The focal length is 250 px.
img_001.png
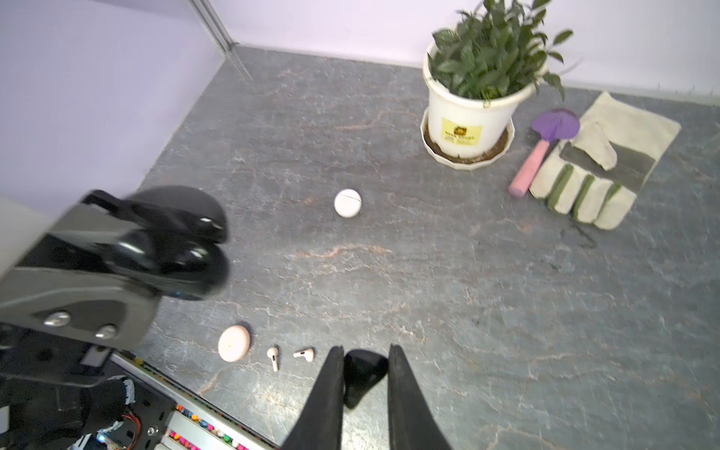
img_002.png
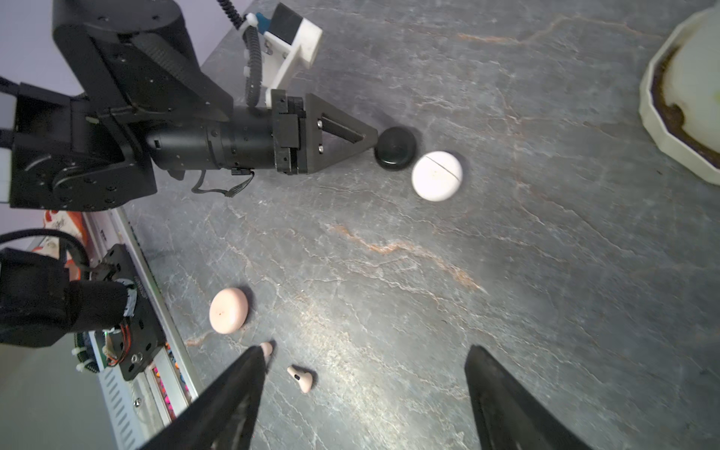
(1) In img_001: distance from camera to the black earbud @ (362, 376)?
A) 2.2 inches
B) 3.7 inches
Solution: B
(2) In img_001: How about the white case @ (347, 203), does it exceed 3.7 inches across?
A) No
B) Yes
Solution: A
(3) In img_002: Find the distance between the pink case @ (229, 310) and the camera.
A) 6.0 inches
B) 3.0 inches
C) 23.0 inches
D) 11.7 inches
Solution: D
